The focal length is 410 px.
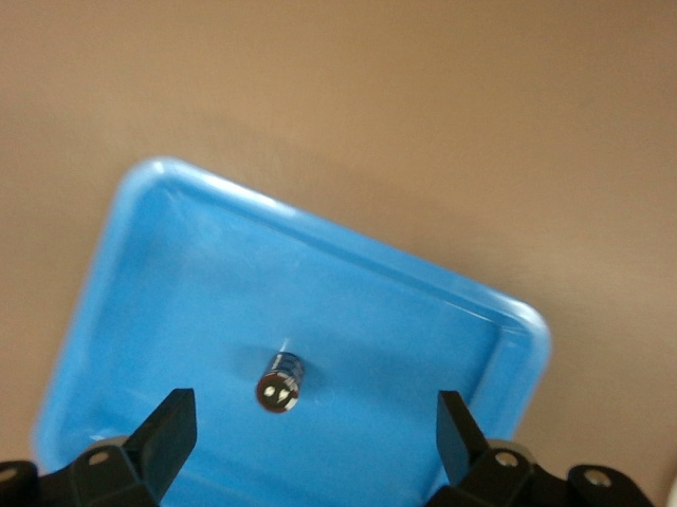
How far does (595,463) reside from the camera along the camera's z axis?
13.63 inches

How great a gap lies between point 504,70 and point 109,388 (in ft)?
1.30

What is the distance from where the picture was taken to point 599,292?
0.32 meters

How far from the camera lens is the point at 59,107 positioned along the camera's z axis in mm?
307

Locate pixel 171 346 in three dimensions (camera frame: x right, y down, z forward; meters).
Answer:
(-0.135, 0.071, 0.326)

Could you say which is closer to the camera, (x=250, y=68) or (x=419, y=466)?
(x=250, y=68)

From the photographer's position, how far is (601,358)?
0.33 m

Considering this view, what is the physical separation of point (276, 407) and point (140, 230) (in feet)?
0.54

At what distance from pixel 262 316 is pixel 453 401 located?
0.690 feet

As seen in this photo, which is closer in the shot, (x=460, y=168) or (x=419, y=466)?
(x=460, y=168)

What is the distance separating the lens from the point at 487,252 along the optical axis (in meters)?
0.32

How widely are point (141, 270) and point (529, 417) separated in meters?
0.33

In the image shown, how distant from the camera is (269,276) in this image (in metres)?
0.32

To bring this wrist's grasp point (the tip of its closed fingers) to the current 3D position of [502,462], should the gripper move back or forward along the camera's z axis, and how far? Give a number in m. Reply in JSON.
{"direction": "back", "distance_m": 0.061}

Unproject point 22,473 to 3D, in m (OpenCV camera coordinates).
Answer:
(-0.076, 0.051, 0.097)

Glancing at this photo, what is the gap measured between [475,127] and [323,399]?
0.24 metres

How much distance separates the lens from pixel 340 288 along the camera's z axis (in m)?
0.32

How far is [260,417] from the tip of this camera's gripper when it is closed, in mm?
189

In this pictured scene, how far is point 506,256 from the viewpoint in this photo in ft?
1.05

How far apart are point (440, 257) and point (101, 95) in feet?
0.94

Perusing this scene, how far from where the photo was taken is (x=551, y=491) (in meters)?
0.10

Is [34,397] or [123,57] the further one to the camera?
[34,397]

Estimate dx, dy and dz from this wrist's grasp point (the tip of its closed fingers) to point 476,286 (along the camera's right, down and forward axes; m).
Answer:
(0.104, -0.042, 0.120)

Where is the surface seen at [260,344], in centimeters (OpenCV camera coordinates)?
(-6.4, 6.9, 32.6)

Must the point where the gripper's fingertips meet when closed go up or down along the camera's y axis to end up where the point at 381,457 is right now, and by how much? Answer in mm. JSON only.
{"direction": "down", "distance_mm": 103}
